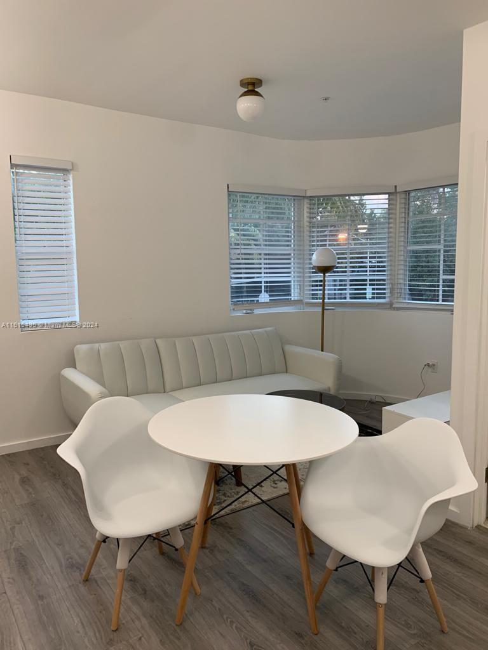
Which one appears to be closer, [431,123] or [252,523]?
[252,523]

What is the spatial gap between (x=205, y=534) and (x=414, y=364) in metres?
2.90

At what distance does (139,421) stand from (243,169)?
9.79 ft

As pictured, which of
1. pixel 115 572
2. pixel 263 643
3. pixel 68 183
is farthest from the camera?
pixel 68 183

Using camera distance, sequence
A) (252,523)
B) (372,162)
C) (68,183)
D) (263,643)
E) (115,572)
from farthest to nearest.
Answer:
(372,162), (68,183), (252,523), (115,572), (263,643)

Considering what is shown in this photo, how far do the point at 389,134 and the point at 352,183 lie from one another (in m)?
0.54

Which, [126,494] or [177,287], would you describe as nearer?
[126,494]

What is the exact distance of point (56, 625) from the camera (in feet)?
6.25

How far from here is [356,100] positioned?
364cm

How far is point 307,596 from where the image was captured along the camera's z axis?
1896 mm

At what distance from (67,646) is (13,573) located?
595mm

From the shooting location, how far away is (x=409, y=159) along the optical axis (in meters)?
4.54

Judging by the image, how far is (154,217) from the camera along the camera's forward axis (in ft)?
13.4

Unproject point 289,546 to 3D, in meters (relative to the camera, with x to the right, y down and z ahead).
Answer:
(0.23, 1.10, 2.44)

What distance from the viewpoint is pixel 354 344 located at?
196 inches

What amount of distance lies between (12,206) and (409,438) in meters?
3.09

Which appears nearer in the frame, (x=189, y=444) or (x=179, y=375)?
(x=189, y=444)

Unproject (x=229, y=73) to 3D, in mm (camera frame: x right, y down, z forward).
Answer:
(-94, -1589, 3100)

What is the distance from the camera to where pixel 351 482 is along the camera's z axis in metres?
2.02

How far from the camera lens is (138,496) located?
204 cm

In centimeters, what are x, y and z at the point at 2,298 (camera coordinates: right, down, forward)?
(-173, -19, 352)

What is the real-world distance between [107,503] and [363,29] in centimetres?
264

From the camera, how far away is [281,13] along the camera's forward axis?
2393 millimetres
